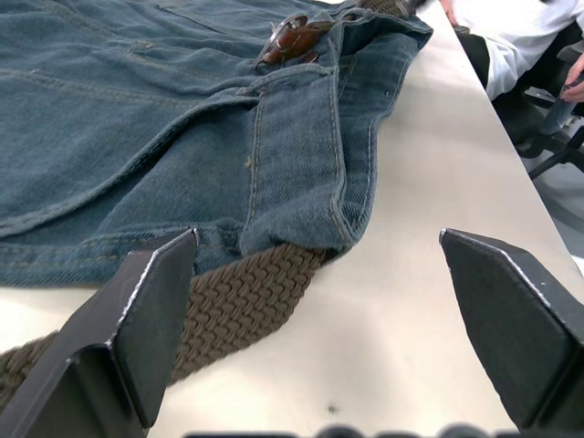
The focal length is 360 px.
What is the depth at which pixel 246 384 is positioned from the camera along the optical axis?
119 mm

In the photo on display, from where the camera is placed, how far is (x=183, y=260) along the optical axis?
89 millimetres

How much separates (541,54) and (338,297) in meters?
1.222

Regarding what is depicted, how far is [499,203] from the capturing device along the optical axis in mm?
205

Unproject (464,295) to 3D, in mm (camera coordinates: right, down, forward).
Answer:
(43, 20, 90)

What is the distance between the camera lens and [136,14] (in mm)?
333

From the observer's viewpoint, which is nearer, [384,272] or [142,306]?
[142,306]

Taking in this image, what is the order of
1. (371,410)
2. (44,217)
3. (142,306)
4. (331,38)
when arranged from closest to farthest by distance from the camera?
(142,306) → (371,410) → (44,217) → (331,38)

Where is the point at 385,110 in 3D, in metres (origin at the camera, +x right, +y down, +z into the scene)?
(0.054, -0.059, 0.206)

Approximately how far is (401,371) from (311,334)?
3.4 centimetres

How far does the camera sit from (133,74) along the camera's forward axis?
24.0cm

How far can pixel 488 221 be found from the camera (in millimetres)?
193

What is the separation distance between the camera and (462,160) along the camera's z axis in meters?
0.234

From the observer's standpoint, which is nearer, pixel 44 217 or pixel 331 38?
pixel 44 217

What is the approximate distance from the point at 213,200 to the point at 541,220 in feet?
0.581

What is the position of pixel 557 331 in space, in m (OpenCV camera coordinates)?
(0.045, 0.020, 0.060)

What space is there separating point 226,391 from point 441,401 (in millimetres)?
72

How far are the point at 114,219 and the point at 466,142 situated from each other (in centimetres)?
22.7

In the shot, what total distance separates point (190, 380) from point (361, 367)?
5.9cm

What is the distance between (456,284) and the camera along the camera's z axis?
0.094 m

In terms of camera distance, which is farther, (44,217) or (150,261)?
(44,217)

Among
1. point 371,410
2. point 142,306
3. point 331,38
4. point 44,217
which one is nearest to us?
point 142,306

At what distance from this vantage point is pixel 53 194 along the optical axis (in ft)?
0.520
